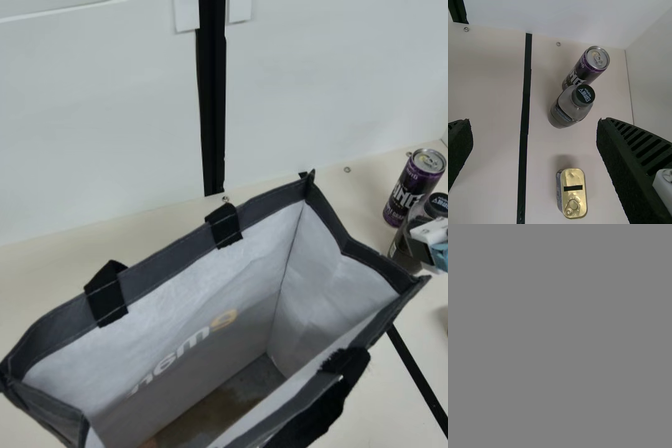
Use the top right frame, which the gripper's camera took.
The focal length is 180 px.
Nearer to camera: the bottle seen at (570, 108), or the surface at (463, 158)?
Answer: That would be the surface at (463, 158).
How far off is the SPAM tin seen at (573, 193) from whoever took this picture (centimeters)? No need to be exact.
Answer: Estimated at 39 cm.
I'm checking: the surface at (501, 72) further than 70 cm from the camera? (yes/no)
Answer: no
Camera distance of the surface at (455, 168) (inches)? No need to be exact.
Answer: Its depth is about 3 in.
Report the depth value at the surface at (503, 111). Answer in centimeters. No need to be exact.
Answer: Its depth is about 44 cm.
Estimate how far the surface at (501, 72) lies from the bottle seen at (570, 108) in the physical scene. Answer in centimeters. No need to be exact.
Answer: That's roughly 23 cm.
